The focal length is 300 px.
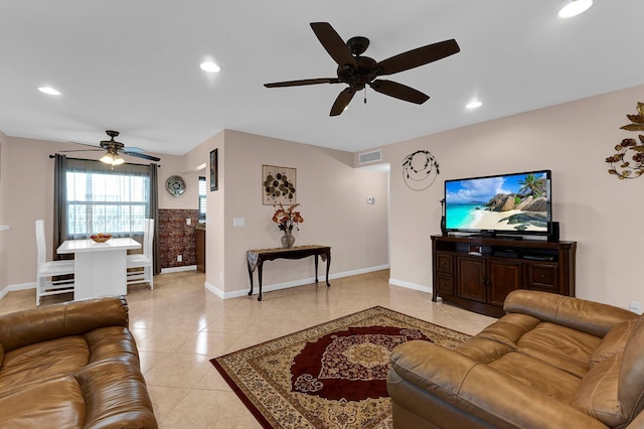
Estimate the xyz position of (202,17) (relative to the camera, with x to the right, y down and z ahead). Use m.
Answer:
(-0.78, -1.28, 1.92)

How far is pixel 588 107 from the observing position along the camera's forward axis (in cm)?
326

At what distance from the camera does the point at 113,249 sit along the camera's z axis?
13.9 ft

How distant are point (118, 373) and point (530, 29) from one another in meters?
3.26

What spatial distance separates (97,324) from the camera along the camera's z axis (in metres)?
1.98

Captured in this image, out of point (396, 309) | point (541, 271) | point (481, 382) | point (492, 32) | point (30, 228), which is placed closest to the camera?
point (481, 382)

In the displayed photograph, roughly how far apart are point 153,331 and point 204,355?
3.05ft

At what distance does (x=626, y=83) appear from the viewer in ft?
9.56

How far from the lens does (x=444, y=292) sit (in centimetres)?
404

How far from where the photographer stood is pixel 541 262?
321cm

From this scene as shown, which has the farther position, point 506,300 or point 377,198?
point 377,198

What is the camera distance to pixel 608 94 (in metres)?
3.13

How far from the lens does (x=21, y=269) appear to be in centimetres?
486

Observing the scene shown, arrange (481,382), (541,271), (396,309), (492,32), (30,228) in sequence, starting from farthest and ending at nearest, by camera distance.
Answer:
(30,228)
(396,309)
(541,271)
(492,32)
(481,382)

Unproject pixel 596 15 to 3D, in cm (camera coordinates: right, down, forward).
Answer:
(179, -130, 193)

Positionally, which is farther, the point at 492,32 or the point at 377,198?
the point at 377,198

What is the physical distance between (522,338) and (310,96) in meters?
2.82

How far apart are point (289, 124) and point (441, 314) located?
10.6ft

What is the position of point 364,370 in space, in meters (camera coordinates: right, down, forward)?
(0.34, 1.25, 2.38)

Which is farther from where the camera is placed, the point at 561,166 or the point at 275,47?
the point at 561,166

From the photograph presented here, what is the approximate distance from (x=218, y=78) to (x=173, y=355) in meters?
2.56

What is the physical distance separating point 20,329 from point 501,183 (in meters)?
4.59

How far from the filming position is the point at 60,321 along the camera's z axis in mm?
1883
